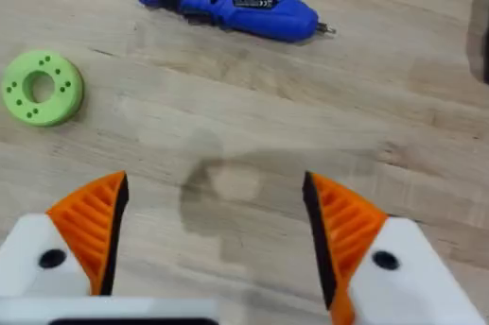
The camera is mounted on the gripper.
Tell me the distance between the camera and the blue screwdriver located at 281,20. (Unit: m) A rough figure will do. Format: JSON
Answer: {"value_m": 0.38}
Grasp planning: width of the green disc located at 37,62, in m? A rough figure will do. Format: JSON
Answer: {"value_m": 0.09}
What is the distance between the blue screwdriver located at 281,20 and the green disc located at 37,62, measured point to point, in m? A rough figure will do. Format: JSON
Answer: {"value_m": 0.28}
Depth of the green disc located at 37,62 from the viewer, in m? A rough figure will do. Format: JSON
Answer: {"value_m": 0.40}
